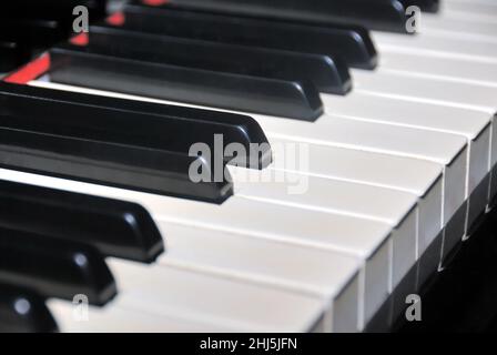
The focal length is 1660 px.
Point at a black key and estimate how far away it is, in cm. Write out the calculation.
Location: (188, 84)
Endpoints: (52, 62), (321, 104)
Size in the image = sqrt((321 - 52)^2 + (104 - 62)^2) = 272 px
True size ≈ 8.6 cm
Depth = focal length * true size / size in the image = 1660 * 8.6 / 272 = 52.5 cm
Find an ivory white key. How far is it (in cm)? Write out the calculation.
Location: (373, 142)
Endpoints: (33, 82), (466, 169)
Size in the image = sqrt((466 - 33)^2 + (169 - 82)^2) = 442 px
True size ≈ 13.1 cm
Depth = focal length * true size / size in the image = 1660 * 13.1 / 442 = 49.2 cm
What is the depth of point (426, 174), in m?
0.466
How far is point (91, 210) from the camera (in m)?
0.426
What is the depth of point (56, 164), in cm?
46.8
